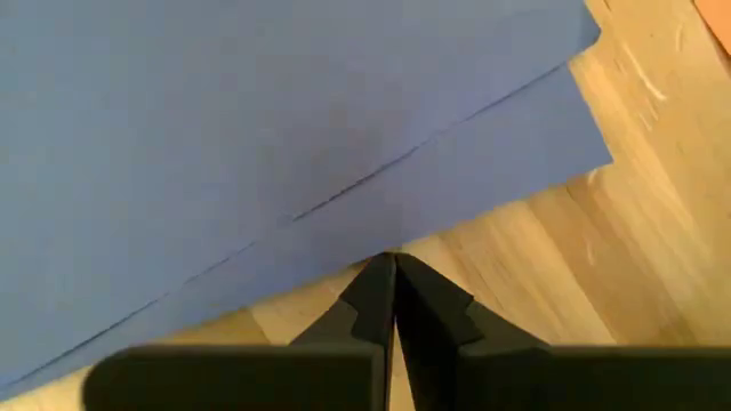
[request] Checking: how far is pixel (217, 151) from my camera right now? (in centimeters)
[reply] 10.5cm
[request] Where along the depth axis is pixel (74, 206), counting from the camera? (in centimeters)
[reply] 10.4cm
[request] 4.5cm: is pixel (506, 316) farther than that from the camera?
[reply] yes
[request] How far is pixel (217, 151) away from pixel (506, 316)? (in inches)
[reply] 3.8in
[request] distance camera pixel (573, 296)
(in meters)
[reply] 0.108m
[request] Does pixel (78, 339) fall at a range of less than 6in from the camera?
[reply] yes
